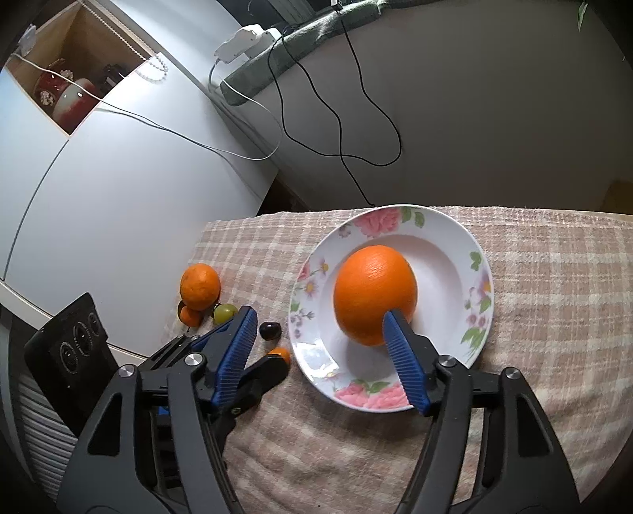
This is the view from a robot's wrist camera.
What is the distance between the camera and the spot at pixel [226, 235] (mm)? 431 millimetres
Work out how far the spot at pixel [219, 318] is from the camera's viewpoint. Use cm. 29.7 centimetres
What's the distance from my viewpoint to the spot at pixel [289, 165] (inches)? 26.3 inches
